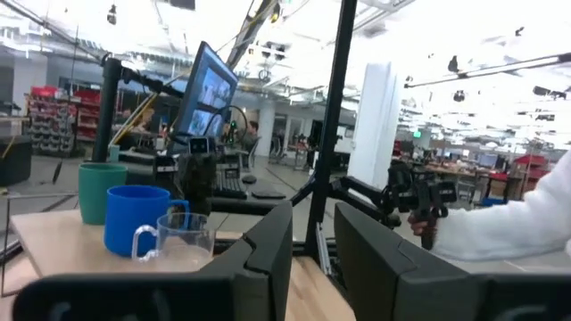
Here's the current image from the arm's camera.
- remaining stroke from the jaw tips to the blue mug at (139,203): 11 inches
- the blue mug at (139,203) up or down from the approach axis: Down
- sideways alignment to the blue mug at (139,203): Left 9 inches
